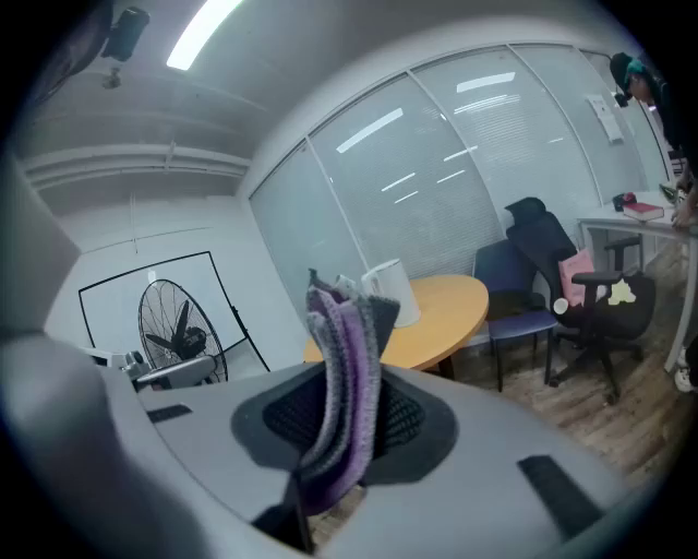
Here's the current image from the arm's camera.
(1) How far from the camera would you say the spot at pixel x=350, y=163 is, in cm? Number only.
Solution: 123.4
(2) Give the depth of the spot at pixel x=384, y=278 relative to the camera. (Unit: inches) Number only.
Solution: 24.1
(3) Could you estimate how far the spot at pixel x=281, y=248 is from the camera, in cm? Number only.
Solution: 179.3
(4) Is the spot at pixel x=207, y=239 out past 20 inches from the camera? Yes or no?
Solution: Yes
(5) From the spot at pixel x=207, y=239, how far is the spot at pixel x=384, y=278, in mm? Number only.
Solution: 1971
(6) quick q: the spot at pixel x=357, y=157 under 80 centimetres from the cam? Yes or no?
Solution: No
